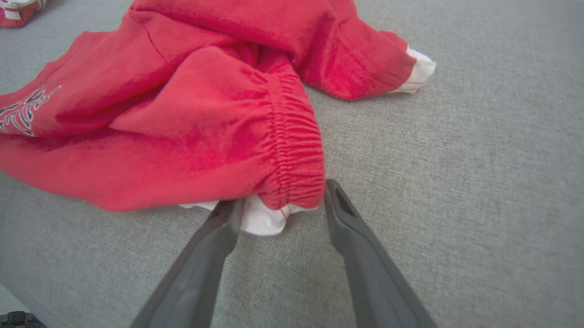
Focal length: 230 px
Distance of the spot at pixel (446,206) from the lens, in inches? 4.1
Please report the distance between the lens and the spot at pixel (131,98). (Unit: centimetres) 12.6
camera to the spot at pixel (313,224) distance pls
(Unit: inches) 4.2
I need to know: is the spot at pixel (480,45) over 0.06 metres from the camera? Yes.
